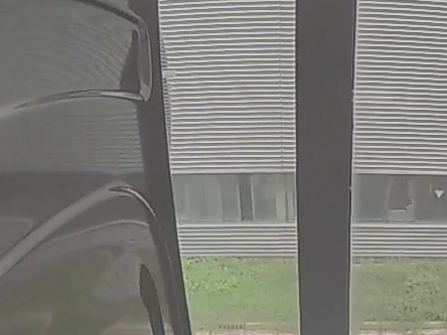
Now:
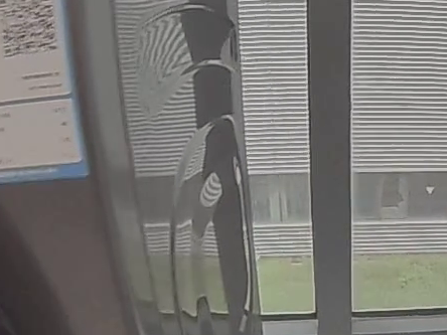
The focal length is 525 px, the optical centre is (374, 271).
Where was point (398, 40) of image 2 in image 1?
[405, 39]
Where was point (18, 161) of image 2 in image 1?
out of view
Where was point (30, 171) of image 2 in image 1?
out of view
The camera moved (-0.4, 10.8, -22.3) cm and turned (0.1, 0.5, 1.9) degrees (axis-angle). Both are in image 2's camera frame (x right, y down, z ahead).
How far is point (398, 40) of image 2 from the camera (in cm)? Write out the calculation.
Match in image 1: (405, 39)
Lens distortion: too large to triangulate
Depth ≈ 94.2 cm
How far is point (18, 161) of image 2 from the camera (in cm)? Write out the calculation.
Match in image 1: out of view, so can't triangulate
Depth ≈ 21.0 cm
